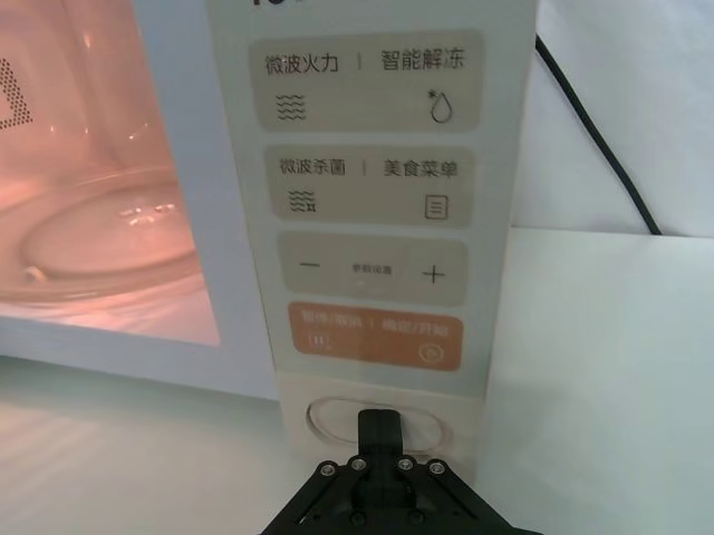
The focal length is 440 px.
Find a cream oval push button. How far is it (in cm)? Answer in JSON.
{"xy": [336, 418], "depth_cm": 17.5}
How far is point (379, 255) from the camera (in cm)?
13.3
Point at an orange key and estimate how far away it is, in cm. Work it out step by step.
Position in the image: (374, 337)
Opposite edges: (290, 325), (461, 345)
Span in pixels = √((461 - 290)² + (345 - 325)²) = 172 px
Real span ≈ 5.9 cm
Depth = focal length · real span / span in pixels = 440 · 5.9 / 172 = 15.1 cm
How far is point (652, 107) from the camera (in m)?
0.346
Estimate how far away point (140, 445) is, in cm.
22.2
